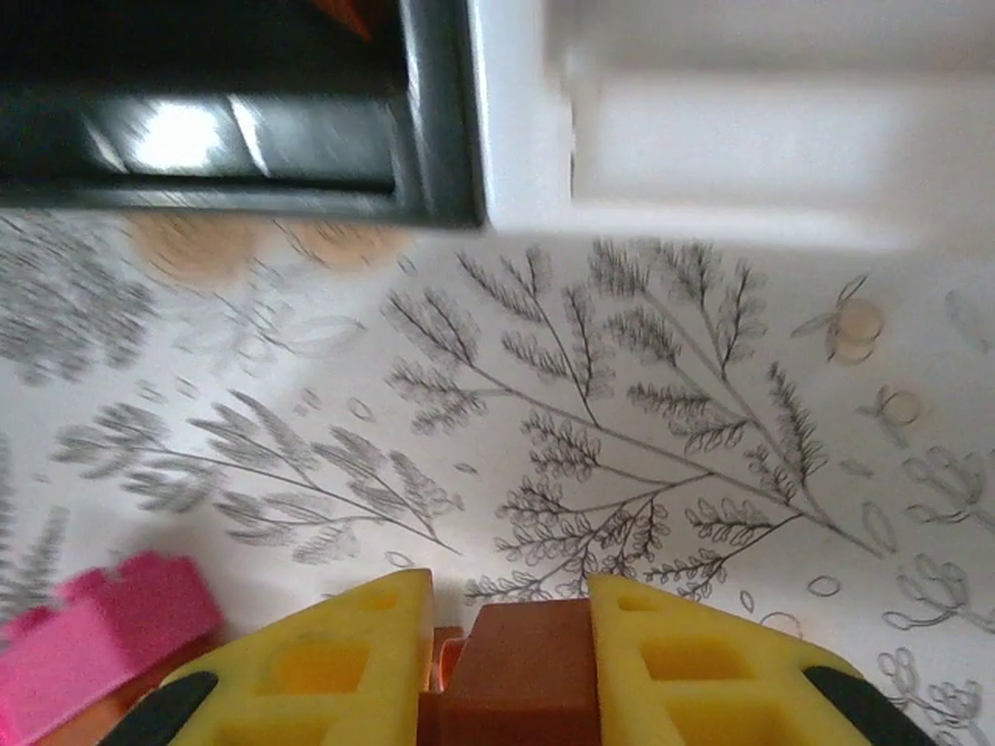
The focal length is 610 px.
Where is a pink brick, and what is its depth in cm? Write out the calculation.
Position in the image: (111, 634)
Edge pixels: (62, 588), (117, 689)
Size in pixels = √((117 - 62)² + (689 - 588)²) = 115 px
Physical size ≈ 2.4 cm
Depth = focal length × physical size / size in pixels = 610 × 2.4 / 115 = 12.7 cm
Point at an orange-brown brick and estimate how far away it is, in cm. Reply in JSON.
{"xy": [523, 686], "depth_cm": 7.3}
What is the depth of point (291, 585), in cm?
14.9
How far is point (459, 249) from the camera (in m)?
0.145
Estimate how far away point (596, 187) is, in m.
0.104
